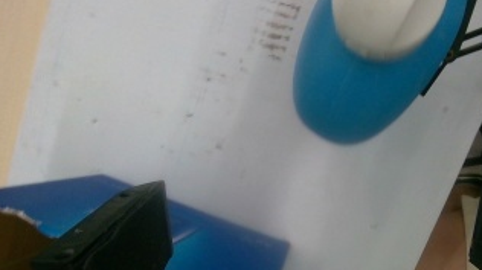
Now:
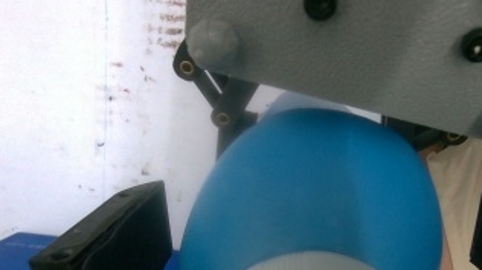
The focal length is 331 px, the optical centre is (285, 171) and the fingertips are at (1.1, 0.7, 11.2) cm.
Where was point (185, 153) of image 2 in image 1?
[257, 137]
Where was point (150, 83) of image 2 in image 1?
[244, 73]
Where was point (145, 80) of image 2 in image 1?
[241, 70]
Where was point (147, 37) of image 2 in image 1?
[251, 36]
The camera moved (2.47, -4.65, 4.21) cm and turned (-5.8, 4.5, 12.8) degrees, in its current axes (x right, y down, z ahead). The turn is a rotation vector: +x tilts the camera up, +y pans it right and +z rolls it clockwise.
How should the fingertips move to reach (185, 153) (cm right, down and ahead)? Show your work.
In image 1: (257, 137)
Lens distortion: small
Without the rotation = (257, 137) rotated by (5.8, -4.5, -12.8) degrees = (219, 113)
Shift in y = 113 − 153 = -40 px
Pixels from centre = 113 − 171 = -58 px
Depth = (focal length × move down − pixels from centre × move ahead) ÷ shift = (331 × (-4.65) − (-58) × 4.21) ÷ (-40) = (-1539.15 − (-244.18)) ÷ (-40) = -1294.97 ÷ (-40) = 32.4 cm
Right of the camera = (x − centre x) × depth ÷ focal length = (185 − 285) × 32.4 ÷ 331 = -9.8 cm
Down from the camera = (y − centre y) × depth ÷ focal length = (153 − 171) × 32.4 ÷ 331 = -1.8 cm
From the fingertips = (right, down, depth) − fingertips = (-9.8, -1.8, 32.4) − (1.1, 0.7, 11.2) = (-10.9, -2.5, 21.2) cm
Is that point where the fingertips would close? no
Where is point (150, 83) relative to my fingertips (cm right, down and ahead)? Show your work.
In image 1: (244, 73)
Lens distortion: small
Without the rotation = (244, 73) rotated by (5.8, -4.5, -12.8) degrees = (190, 49)
Shift in x = 190 − 150 = 40 px
Pixels from centre = 190 − 285 = -95 px
Depth = (focal length × move right − pixels from centre × move ahead) ÷ shift = (331 × 2.47 − (-95) × 4.21) ÷ 40 = (817.57 − (-399.95)) ÷ 40 = 1217.52 ÷ 40 = 30.4 cm
Right of the camera = (x − centre x) × depth ÷ focal length = (150 − 285) × 30.4 ÷ 331 = -12.4 cm
Down from the camera = (y − centre y) × depth ÷ focal length = (83 − 171) × 30.4 ÷ 331 = -8.1 cm
From the fingertips = (right, down, depth) − fingertips = (-12.4, -8.1, 30.4) − (1.1, 0.7, 11.2) = (-13.5, -8.8, 19.2) cm
Is that point where the fingertips would close? no
